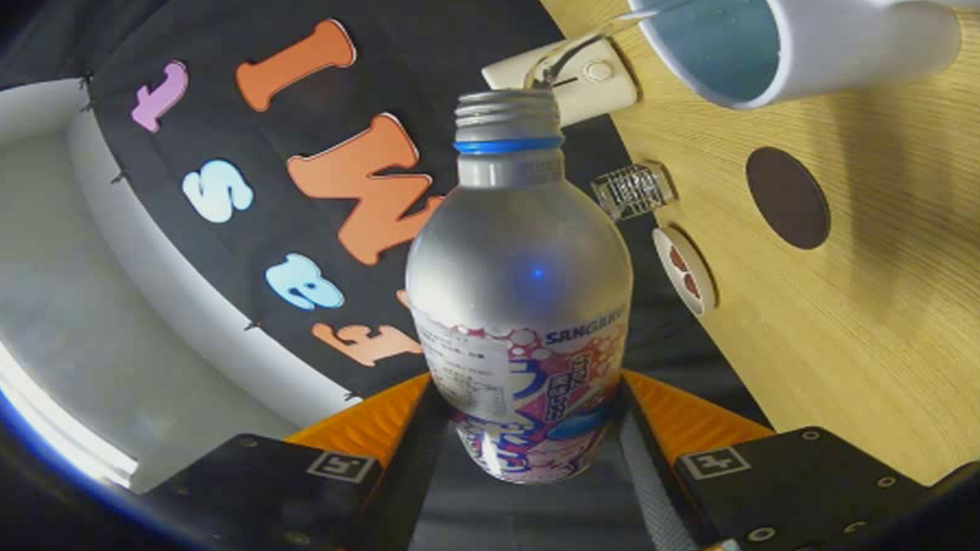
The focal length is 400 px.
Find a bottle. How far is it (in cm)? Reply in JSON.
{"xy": [520, 262], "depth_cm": 9.4}
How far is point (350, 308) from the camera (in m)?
1.112
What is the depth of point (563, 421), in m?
0.112
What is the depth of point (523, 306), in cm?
9.3
